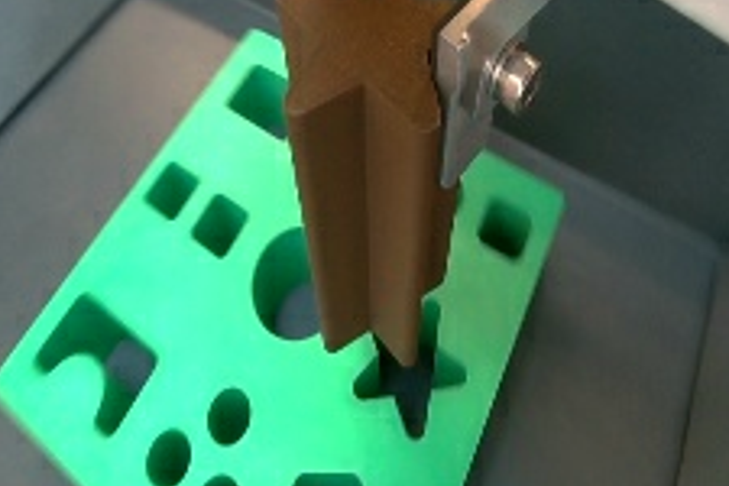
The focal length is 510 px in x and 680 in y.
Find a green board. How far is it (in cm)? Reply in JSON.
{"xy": [218, 432], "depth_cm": 25.8}
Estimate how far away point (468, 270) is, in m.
0.28
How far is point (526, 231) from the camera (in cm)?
29.5
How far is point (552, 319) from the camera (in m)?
0.31
